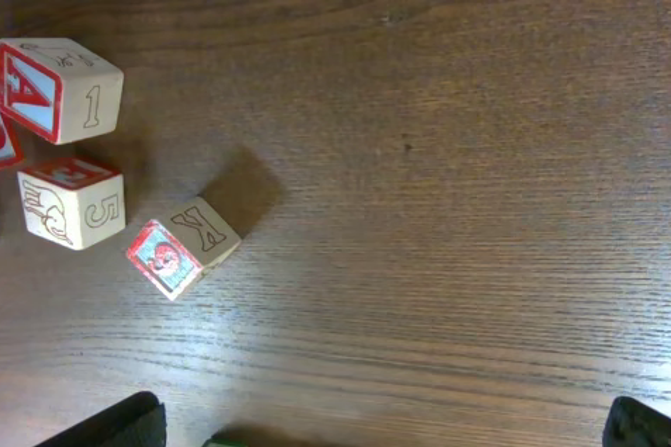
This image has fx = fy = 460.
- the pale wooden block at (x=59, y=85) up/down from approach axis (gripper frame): Up 6 cm.
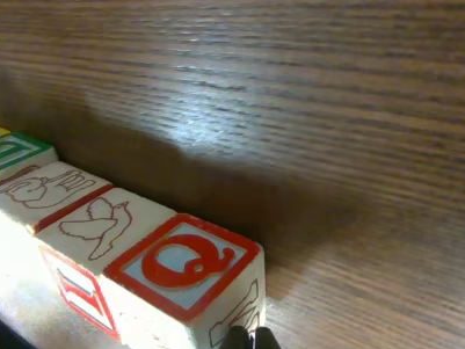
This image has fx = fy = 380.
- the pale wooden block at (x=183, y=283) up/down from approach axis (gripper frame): Up 2 cm.
